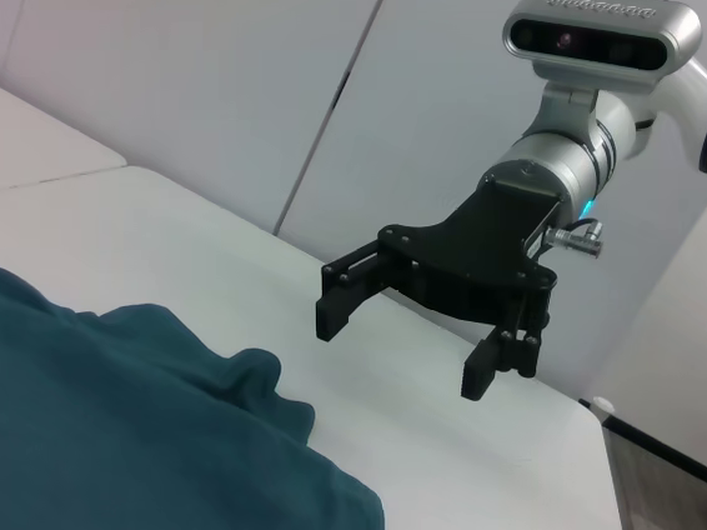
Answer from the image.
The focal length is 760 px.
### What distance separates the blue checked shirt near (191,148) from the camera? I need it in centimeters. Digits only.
No blue checked shirt visible

### Camera-to-spot at pixel (45,189) range? I need it in centimeters. Digits only.
68.8

### Point to the shirt.
(89,444)

### distance the spot at pixel (673,141) and the spot at pixel (475,271)
I need it in centimeters. Digits only.
46.8

